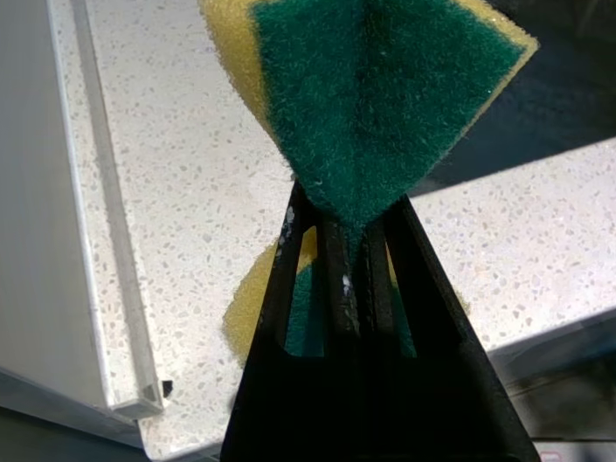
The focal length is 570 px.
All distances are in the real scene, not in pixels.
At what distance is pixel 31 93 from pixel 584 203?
325mm

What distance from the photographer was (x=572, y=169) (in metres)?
0.358

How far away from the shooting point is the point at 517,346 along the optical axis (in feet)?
1.051

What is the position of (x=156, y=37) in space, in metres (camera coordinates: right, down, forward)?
(-0.114, -0.146, 0.418)

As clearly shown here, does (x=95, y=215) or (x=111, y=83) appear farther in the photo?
(x=111, y=83)

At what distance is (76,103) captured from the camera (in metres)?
0.340

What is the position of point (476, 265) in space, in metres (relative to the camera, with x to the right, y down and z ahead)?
(0.098, 0.020, 0.333)

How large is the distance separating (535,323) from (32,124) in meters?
0.290

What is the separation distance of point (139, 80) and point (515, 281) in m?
0.285

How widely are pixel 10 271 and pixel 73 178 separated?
103 mm

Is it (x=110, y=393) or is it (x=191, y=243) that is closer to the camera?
(x=110, y=393)

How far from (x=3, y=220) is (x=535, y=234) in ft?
0.927

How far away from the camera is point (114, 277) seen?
292mm

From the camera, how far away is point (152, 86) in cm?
39.7

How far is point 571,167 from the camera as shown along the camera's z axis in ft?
1.175

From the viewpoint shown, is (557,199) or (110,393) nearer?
(110,393)

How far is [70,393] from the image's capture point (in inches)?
9.24

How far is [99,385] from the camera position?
0.264 meters

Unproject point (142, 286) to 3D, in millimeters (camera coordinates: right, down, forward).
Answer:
(-97, 32, 333)

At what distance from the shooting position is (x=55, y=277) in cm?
25.6

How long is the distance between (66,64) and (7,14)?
5.4 centimetres
